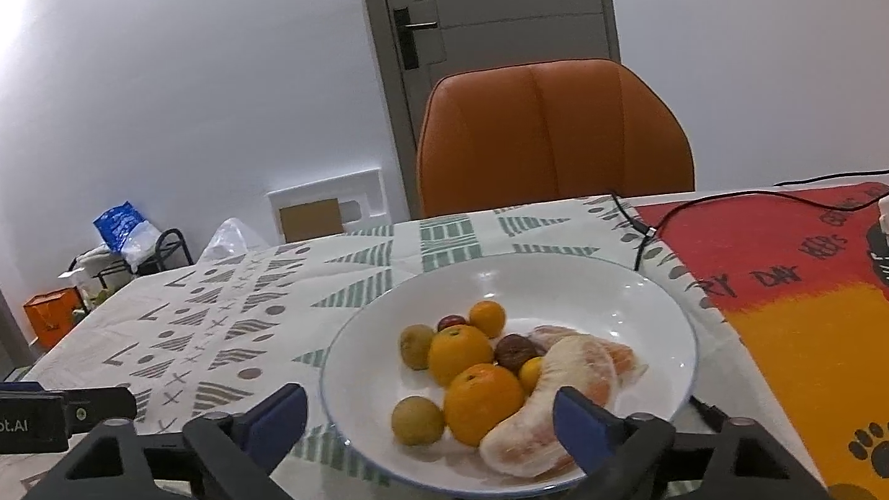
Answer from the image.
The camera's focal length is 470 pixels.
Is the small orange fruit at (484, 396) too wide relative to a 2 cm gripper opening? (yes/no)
yes
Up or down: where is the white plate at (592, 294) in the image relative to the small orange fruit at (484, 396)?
up
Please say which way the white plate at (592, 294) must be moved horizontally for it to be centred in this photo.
left
